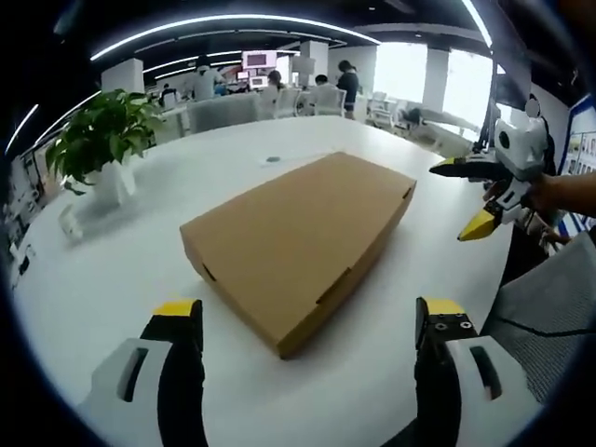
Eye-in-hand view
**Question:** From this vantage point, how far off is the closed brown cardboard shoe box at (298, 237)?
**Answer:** 17.5 centimetres.

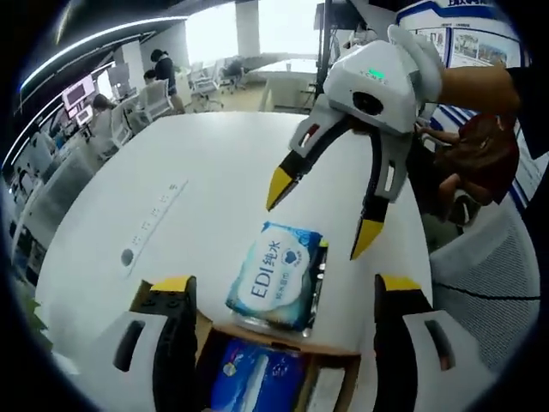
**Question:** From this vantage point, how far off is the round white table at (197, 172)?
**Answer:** 43.9 centimetres.

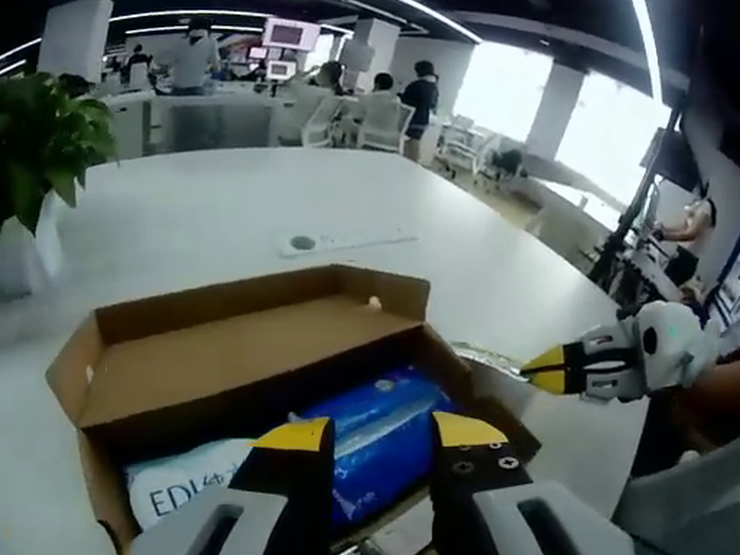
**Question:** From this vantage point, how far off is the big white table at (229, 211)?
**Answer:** 52.0 centimetres.

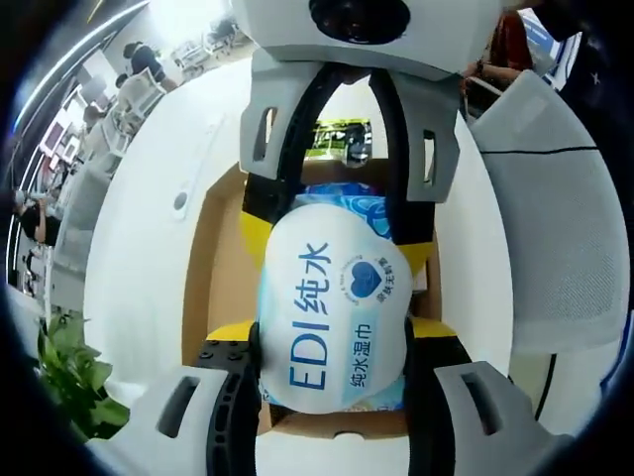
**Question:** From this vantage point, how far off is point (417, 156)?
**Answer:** 8.1 centimetres.

